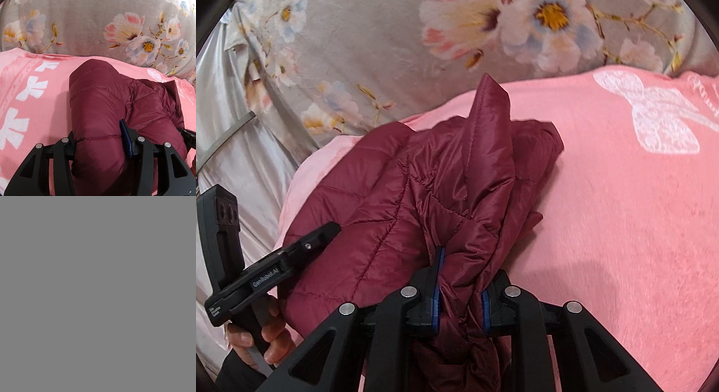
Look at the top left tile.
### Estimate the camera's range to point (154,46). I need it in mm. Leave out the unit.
389

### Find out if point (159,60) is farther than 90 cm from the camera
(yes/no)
No

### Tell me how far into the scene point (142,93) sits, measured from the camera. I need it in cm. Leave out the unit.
15.8

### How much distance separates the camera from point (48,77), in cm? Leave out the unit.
28.4

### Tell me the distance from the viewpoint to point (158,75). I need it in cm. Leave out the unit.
48.4

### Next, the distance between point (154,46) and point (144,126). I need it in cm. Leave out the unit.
49.4

